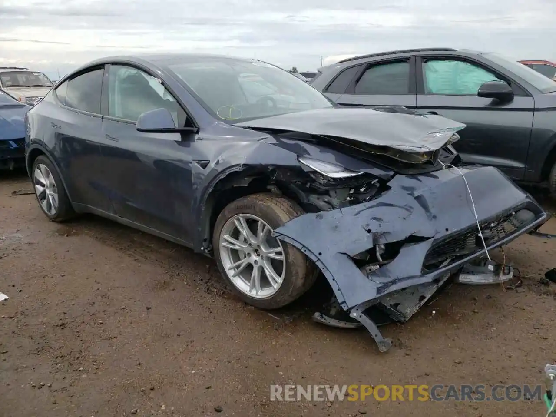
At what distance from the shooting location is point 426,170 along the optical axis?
3131mm

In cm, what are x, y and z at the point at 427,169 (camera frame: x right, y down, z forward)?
(96, -25, 314)

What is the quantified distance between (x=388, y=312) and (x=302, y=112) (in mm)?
1589

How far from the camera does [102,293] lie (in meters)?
3.63

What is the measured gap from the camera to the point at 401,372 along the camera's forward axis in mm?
2588

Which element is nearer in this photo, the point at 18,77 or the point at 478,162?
the point at 478,162

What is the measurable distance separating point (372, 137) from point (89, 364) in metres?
2.10

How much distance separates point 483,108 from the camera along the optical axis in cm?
513

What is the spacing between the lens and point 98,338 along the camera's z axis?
9.93 ft

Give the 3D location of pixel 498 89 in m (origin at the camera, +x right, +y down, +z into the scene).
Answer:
(2.18, -1.18, 4.87)

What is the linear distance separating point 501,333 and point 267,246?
150 cm

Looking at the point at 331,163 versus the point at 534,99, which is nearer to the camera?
the point at 331,163

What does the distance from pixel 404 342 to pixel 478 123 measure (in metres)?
3.13

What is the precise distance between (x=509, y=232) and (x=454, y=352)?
1025mm

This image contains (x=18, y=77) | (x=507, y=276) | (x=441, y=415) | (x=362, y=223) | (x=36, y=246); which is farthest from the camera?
(x=18, y=77)

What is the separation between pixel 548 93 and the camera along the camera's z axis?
4.91m

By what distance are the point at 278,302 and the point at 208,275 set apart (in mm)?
983

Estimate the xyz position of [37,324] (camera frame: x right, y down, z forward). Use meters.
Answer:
(-1.59, 0.76, 3.23)

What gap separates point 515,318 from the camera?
3.07 m

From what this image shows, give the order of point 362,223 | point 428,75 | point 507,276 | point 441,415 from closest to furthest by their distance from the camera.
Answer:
point 441,415 < point 362,223 < point 507,276 < point 428,75

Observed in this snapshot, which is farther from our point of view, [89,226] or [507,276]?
[89,226]

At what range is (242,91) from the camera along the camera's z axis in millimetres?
3883

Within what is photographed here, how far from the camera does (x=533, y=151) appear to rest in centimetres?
488
